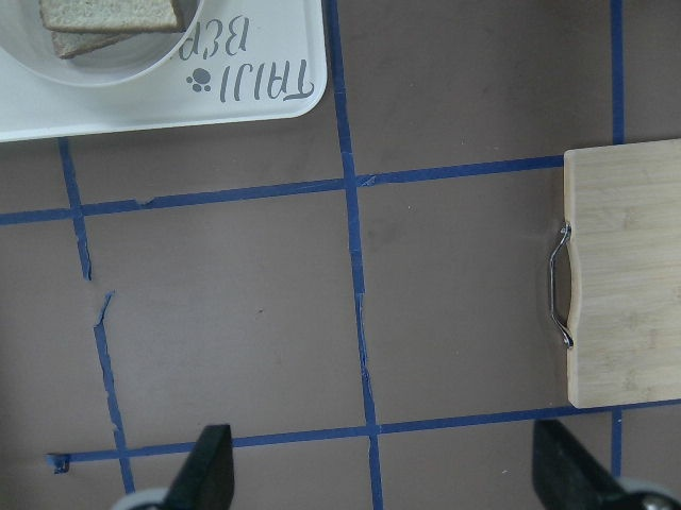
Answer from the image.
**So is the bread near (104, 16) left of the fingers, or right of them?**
left

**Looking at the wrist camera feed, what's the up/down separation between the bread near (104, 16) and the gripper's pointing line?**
up 8.5 inches

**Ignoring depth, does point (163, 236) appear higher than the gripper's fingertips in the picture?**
yes

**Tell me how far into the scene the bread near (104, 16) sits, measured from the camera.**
14.8 inches

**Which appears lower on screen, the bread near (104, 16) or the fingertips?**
the fingertips

